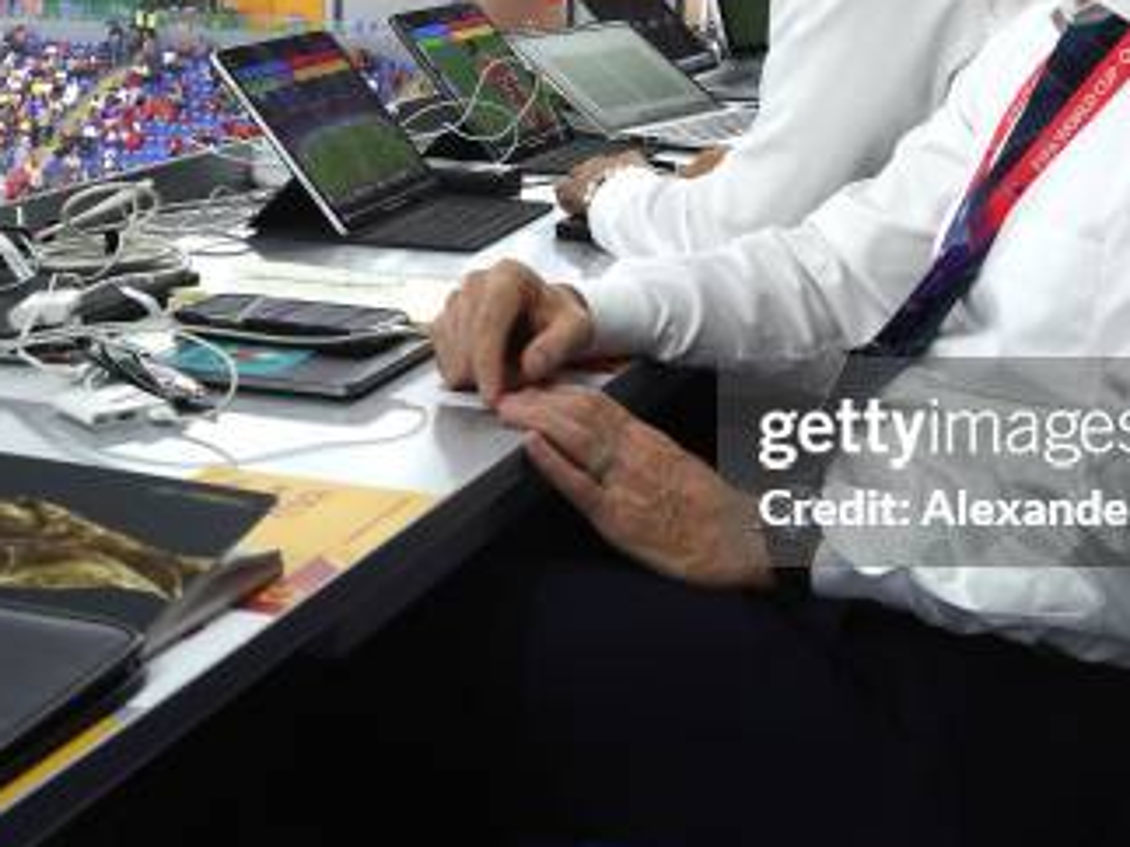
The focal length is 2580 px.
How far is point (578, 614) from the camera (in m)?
1.46
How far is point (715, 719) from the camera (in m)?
1.41
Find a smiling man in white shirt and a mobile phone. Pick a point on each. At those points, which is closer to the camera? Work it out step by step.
Smiling man in white shirt: at (1005, 257), depth ≈ 144.6 cm
Mobile phone: at (295, 323), depth ≈ 160.6 cm
Compare the depths: 144.6 < 160.6
Closer to the camera: smiling man in white shirt
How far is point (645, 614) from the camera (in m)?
1.45
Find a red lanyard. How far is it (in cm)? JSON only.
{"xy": [1117, 64], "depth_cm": 141.7}
